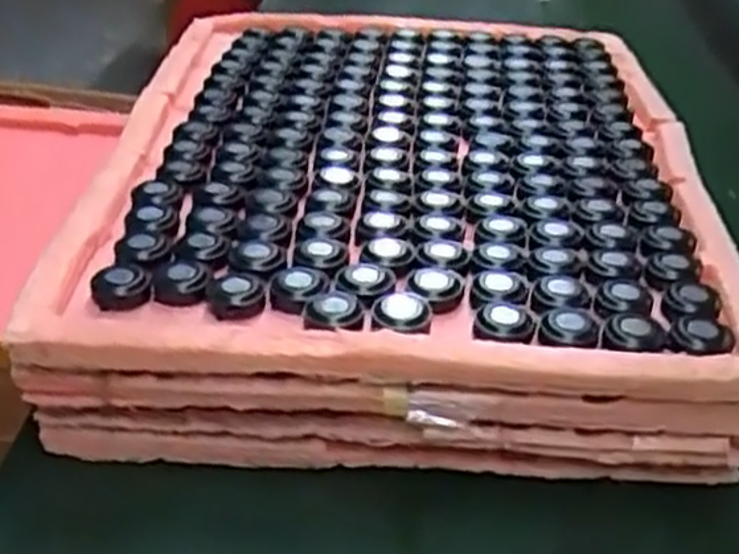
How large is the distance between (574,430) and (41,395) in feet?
0.88

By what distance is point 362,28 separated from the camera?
846 mm

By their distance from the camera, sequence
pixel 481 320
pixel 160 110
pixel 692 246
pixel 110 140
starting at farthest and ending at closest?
1. pixel 110 140
2. pixel 160 110
3. pixel 692 246
4. pixel 481 320

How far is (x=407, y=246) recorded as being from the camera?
0.53 metres

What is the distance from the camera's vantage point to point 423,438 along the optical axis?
1.597 feet

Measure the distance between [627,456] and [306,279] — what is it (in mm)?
190

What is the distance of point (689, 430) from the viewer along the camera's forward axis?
1.573ft

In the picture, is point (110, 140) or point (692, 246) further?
point (110, 140)

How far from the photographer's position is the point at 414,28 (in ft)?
2.90

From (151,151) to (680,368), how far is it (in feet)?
1.21

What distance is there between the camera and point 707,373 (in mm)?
450

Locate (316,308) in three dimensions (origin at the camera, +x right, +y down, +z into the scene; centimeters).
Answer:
(-2.6, 1.6, 47.2)

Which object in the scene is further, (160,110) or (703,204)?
(160,110)

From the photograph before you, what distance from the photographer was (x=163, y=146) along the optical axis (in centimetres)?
64.3

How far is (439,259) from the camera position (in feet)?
1.70

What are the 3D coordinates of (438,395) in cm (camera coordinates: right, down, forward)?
(3.3, 5.8, 46.4)

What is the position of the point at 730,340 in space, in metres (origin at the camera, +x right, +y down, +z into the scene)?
(0.179, 0.032, 0.475)

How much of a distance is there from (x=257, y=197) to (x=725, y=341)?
0.27 meters

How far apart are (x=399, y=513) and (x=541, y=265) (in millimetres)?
153

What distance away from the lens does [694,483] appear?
50.8 centimetres

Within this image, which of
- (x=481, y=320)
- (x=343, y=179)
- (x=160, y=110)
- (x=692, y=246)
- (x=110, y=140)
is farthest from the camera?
(x=110, y=140)

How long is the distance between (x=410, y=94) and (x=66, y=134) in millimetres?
418
